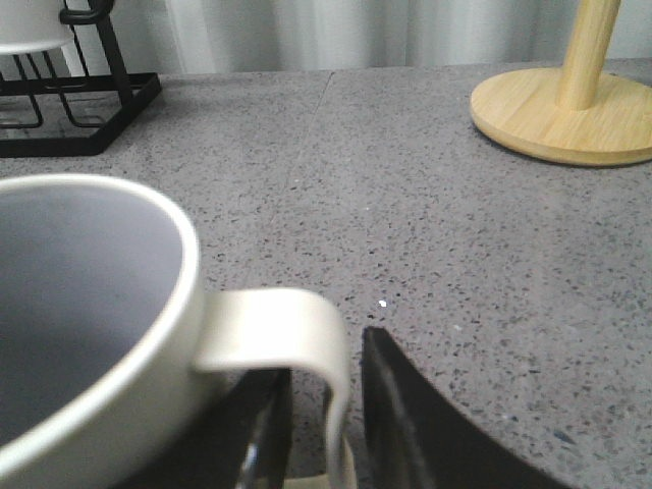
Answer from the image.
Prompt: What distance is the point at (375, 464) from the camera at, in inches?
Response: Roughly 4.1 in from the viewpoint.

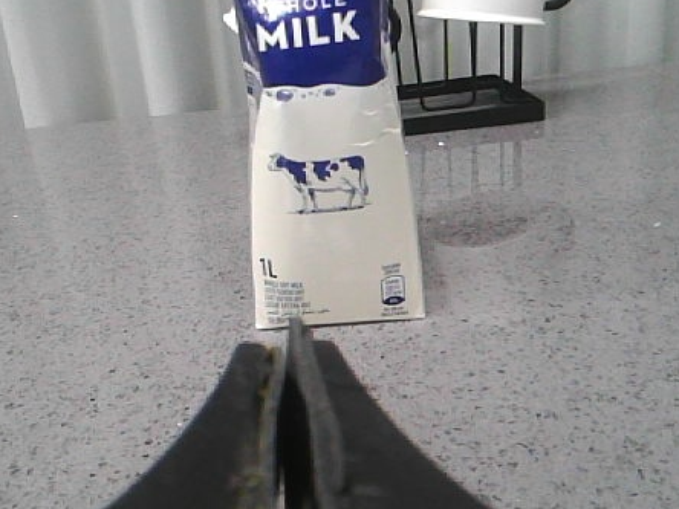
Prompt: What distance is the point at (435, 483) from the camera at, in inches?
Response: Roughly 3.1 in from the viewpoint.

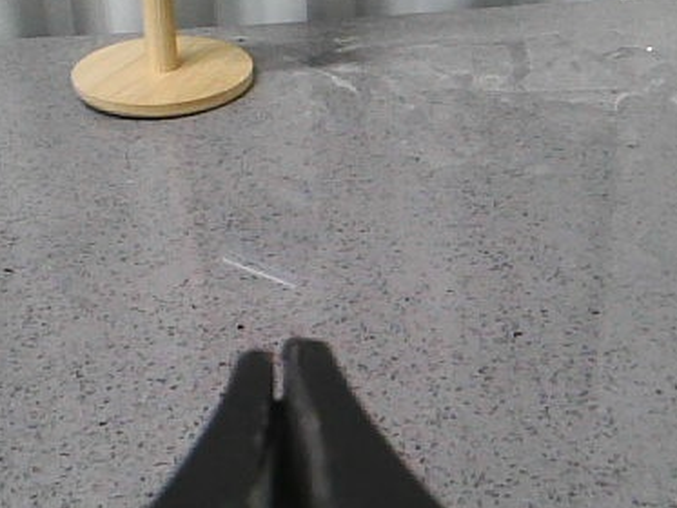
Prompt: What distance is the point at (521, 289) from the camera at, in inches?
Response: Roughly 15.8 in from the viewpoint.

